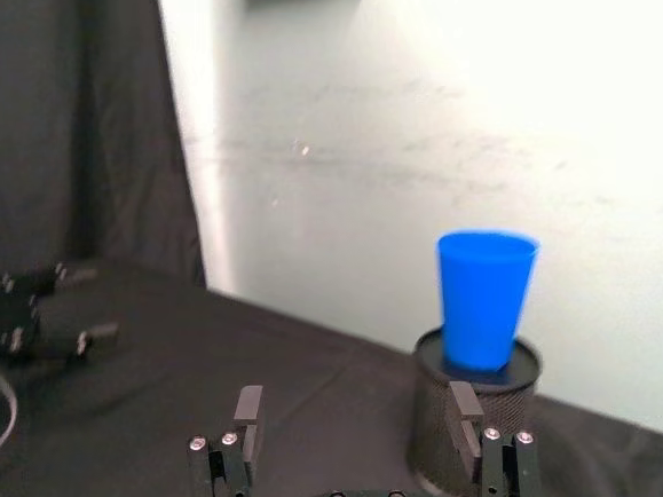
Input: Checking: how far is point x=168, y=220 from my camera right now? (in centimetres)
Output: 96.1cm.
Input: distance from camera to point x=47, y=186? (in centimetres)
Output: 76.5cm.
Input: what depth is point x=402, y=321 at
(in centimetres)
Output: 85.8cm.
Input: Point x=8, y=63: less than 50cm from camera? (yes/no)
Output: No.
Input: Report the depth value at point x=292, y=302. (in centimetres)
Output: 101.5cm.
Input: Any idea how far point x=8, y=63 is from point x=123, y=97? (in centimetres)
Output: 19.4cm.
